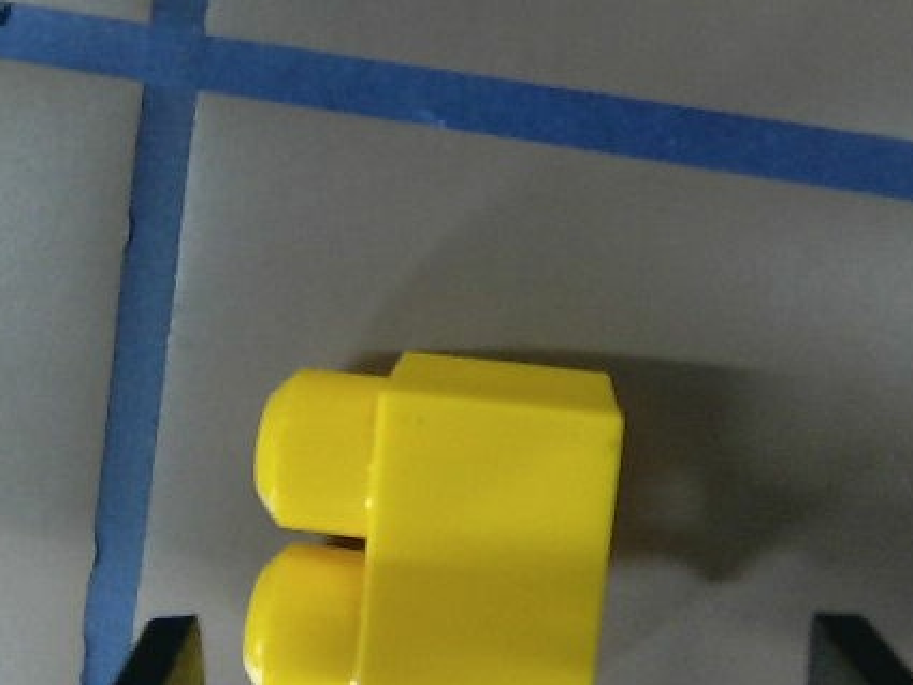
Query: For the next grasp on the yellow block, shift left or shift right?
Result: left
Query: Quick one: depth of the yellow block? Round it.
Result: 15 cm
